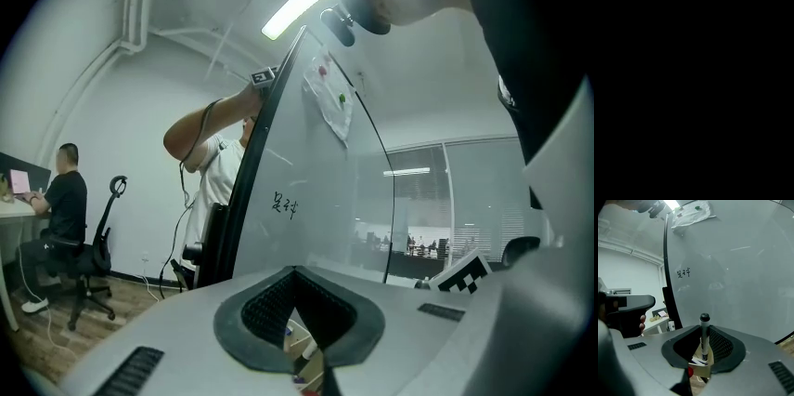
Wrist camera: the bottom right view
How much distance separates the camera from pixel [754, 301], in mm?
roughly 130 mm
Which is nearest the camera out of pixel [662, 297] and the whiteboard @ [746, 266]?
the whiteboard @ [746, 266]
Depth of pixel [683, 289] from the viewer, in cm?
roughly 20.7 cm
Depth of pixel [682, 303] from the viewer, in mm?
roughly 216 mm
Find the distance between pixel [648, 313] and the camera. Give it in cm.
roughly 182.0 cm
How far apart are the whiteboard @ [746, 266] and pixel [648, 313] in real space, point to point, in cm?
roughly 248.9 cm
